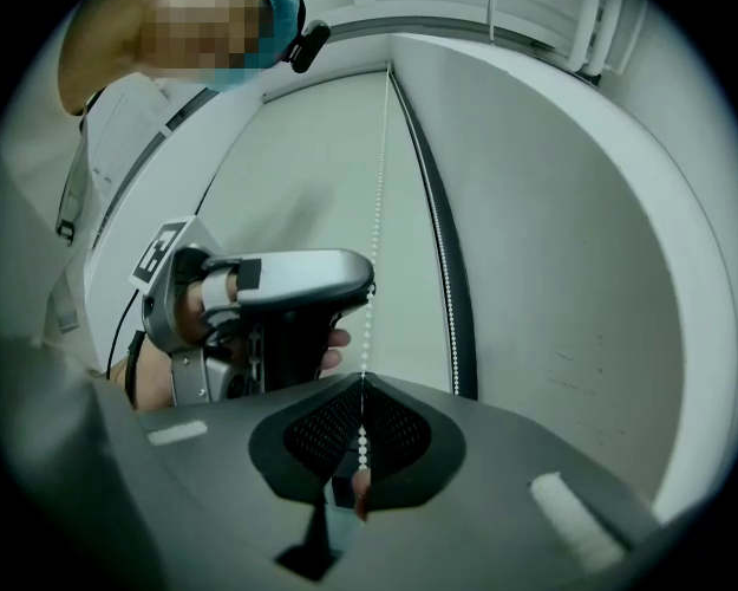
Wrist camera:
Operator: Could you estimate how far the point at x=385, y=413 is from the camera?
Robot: 8.5 centimetres.
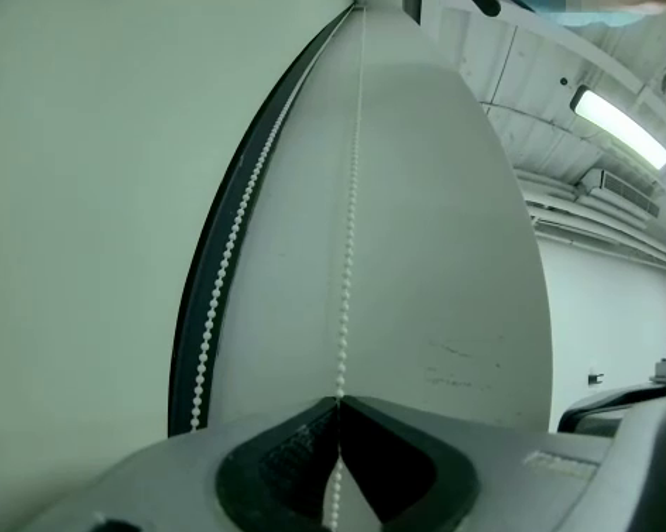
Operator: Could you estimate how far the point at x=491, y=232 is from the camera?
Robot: 13.6 centimetres.
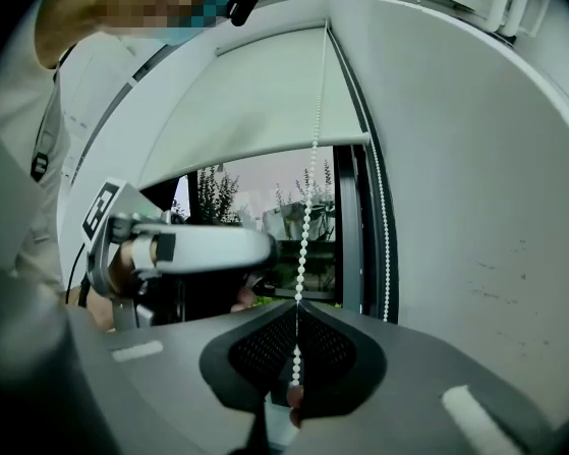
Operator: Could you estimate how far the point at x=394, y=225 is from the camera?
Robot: 20.2 centimetres.
